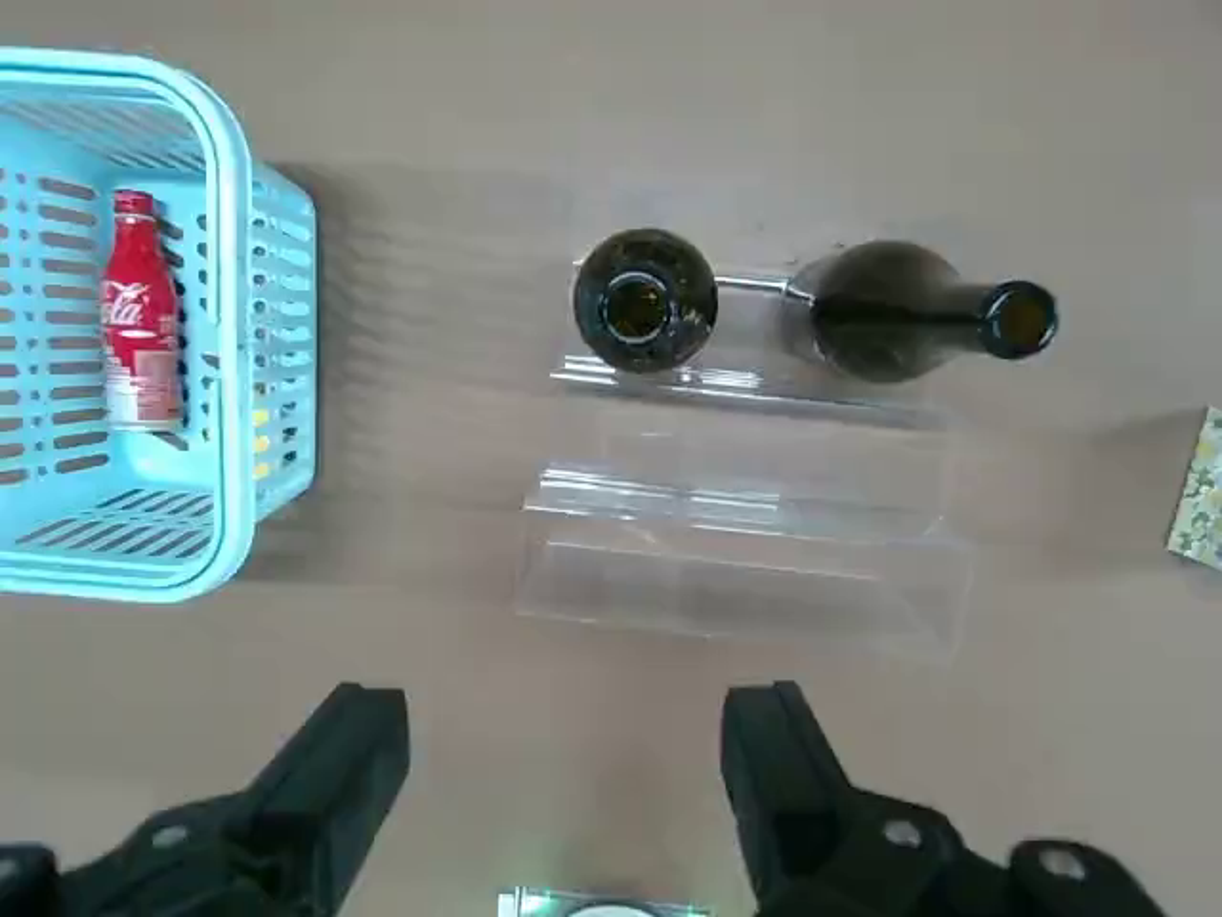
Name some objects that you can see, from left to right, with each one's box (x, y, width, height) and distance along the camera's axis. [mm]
1. light blue plastic basket: [0, 48, 317, 554]; 567 mm
2. red Coca-Cola bottle: [101, 189, 80, 241]; 563 mm
3. clear plastic box: [517, 279, 455, 376]; 610 mm
4. dark glass bottle: [573, 229, 145, 144]; 341 mm
5. dark glass bottle: [794, 241, 264, 143]; 367 mm

